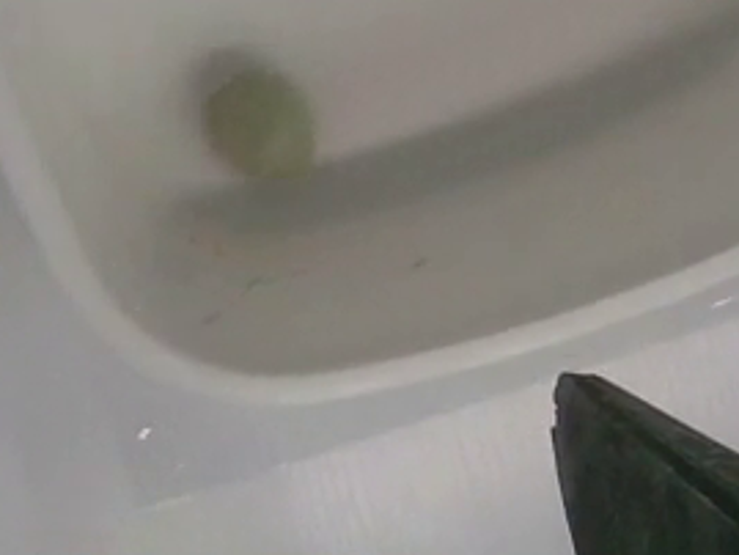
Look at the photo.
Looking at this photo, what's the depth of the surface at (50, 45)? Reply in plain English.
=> Relative to the camera, the surface at (50, 45) sits at a depth of 309 mm.
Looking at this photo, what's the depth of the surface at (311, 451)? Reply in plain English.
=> Relative to the camera, the surface at (311, 451) sits at a depth of 360 mm.
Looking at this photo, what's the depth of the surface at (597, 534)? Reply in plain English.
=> Relative to the camera, the surface at (597, 534) sits at a depth of 135 mm.
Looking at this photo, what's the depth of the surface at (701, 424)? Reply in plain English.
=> Relative to the camera, the surface at (701, 424) sits at a depth of 389 mm.
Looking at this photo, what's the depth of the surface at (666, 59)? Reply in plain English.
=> Relative to the camera, the surface at (666, 59) sits at a depth of 357 mm.
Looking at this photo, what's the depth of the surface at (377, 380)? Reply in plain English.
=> Relative to the camera, the surface at (377, 380) sits at a depth of 275 mm.
